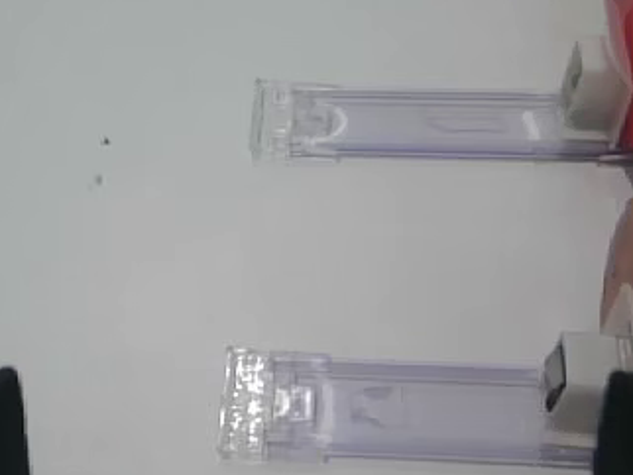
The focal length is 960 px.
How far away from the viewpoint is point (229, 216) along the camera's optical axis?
353 millimetres

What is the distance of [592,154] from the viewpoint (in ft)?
1.178

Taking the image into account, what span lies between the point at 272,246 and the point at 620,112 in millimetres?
131

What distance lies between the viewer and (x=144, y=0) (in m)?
0.412

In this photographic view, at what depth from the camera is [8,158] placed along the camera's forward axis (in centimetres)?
36.9

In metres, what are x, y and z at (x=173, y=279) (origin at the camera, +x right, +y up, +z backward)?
(-0.050, -0.015, -0.340)

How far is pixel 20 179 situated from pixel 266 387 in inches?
5.01

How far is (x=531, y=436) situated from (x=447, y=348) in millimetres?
39

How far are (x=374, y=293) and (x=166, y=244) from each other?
0.254 feet

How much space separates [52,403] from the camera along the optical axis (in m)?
0.318

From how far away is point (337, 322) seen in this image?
1.082 feet

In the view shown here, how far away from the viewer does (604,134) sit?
0.349 m

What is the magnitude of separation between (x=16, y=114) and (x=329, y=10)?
0.136m

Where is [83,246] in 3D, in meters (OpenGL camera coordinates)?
(-0.084, -0.003, -0.347)

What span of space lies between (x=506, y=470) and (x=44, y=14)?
0.870 ft

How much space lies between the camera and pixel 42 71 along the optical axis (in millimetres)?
392

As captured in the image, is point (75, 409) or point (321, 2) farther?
point (321, 2)

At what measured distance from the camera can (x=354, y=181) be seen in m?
0.360

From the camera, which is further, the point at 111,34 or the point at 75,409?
the point at 111,34

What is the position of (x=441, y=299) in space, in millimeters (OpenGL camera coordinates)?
(43, -21, -333)
